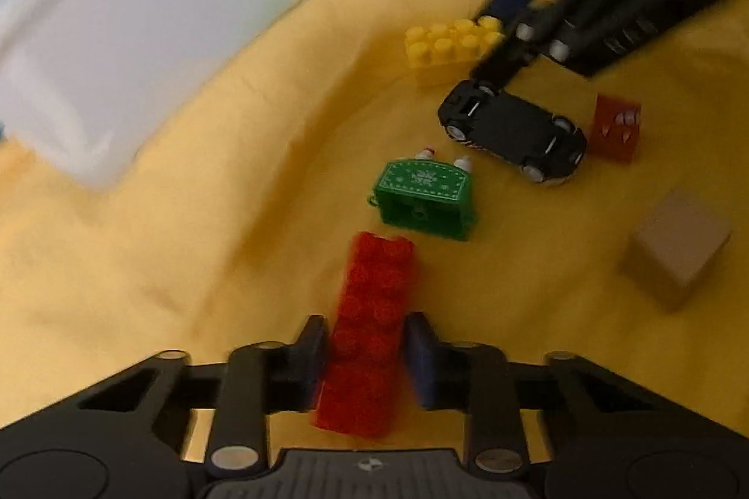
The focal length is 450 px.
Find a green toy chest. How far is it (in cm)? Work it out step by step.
Position in the image: (424, 198)
Edges: (375, 181), (473, 202)
Size in pixels = sqrt((473 - 375)^2 + (202 - 181)^2) = 100 px
True size ≈ 3.7 cm
Depth = focal length * true size / size in pixels = 450 * 3.7 / 100 = 16.6 cm
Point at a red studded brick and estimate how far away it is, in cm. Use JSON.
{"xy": [376, 279], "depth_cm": 15.0}
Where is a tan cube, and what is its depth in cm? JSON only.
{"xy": [679, 255], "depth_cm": 11.3}
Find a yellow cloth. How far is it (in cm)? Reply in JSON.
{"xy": [126, 279], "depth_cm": 20.3}
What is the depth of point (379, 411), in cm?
12.5
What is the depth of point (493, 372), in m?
0.091
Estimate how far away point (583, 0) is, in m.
0.125
